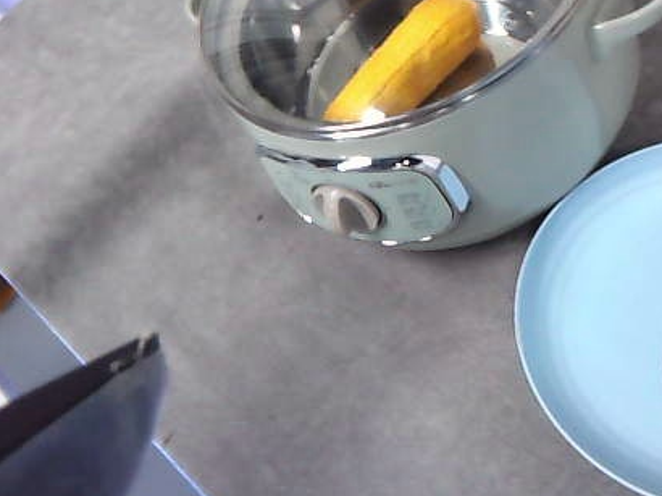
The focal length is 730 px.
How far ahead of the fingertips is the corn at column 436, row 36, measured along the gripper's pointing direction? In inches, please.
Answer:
13.1 in
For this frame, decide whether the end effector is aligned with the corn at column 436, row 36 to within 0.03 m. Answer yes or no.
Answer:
yes
